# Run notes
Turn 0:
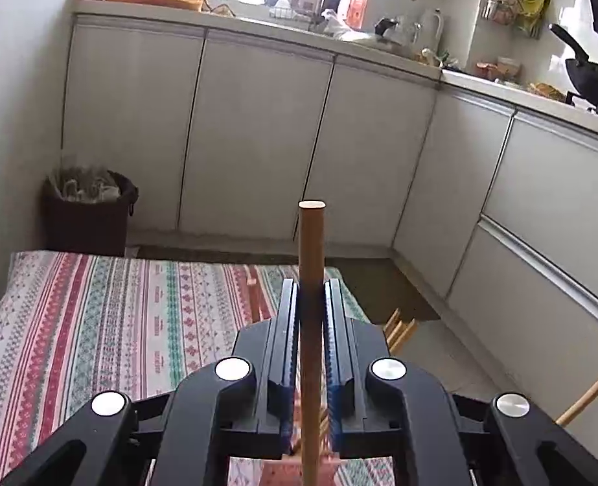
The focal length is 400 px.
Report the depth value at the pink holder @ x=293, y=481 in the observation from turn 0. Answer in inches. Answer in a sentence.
The depth of the pink holder @ x=293, y=481 in the observation from turn 0 is 13.0 inches.
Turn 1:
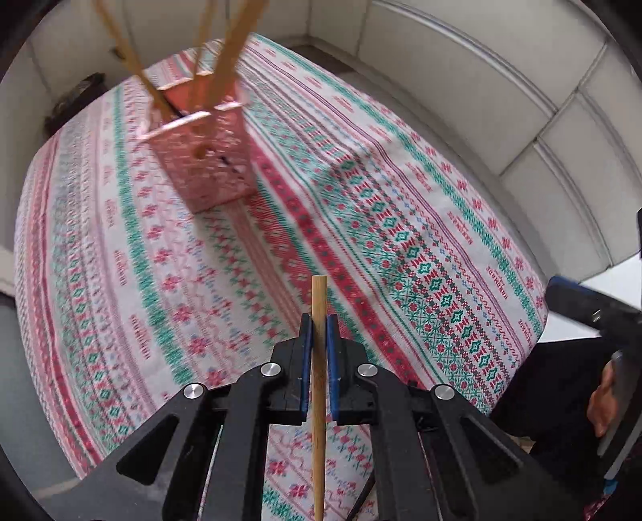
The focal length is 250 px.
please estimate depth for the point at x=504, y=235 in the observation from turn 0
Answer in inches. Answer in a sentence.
The camera sees the point at x=504, y=235 in the observation from turn 0 at a depth of 38.9 inches.
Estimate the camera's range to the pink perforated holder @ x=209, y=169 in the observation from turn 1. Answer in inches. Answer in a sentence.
The distance from the camera to the pink perforated holder @ x=209, y=169 in the observation from turn 1 is 6.1 inches.
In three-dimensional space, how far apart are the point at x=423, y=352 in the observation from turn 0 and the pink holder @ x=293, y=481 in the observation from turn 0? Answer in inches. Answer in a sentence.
The vector from the point at x=423, y=352 in the observation from turn 0 to the pink holder @ x=293, y=481 in the observation from turn 0 has a length of 34.8 inches.
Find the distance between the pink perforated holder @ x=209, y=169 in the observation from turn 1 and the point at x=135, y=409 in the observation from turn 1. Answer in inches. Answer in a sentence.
The Euclidean distance from the pink perforated holder @ x=209, y=169 in the observation from turn 1 to the point at x=135, y=409 in the observation from turn 1 measures 7.9 inches.
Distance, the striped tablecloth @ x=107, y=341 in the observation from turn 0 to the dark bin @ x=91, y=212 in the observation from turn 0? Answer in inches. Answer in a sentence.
The distance of the striped tablecloth @ x=107, y=341 in the observation from turn 0 from the dark bin @ x=91, y=212 in the observation from turn 0 is about 20.3 inches.
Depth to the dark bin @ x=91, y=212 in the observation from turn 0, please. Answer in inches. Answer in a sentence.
The range from the camera to the dark bin @ x=91, y=212 in the observation from turn 0 is 35.2 inches.
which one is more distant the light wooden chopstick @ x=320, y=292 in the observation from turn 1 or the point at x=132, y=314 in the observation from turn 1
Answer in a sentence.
Of the two, the light wooden chopstick @ x=320, y=292 in the observation from turn 1 and the point at x=132, y=314 in the observation from turn 1, the farther is the point at x=132, y=314 in the observation from turn 1.
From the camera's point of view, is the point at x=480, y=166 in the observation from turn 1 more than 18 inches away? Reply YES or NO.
YES
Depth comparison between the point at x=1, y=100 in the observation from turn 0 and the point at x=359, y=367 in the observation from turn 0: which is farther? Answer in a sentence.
Out of the point at x=1, y=100 in the observation from turn 0 and the point at x=359, y=367 in the observation from turn 0, the one further from the camera is the point at x=1, y=100 in the observation from turn 0.
